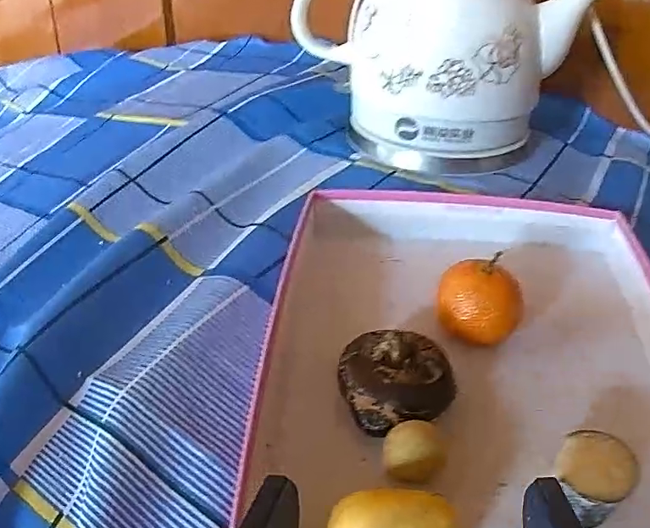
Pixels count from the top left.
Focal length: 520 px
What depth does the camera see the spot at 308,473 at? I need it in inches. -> 7.6 in.
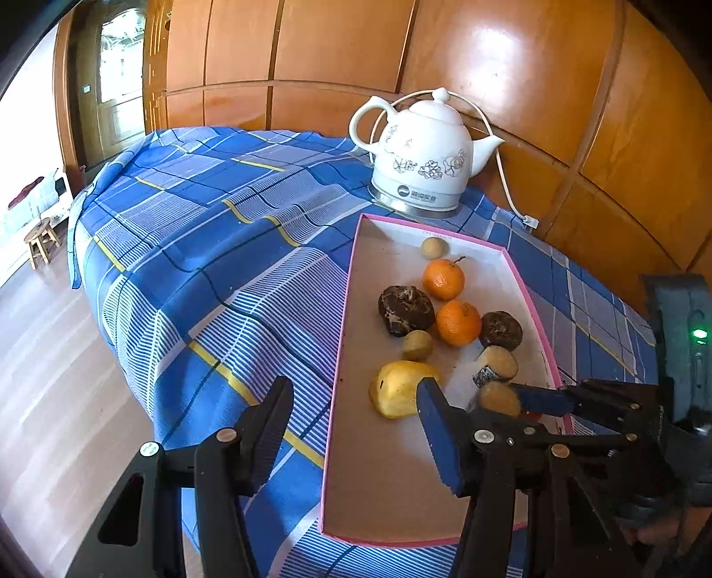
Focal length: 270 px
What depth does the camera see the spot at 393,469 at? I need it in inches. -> 6.0 in.
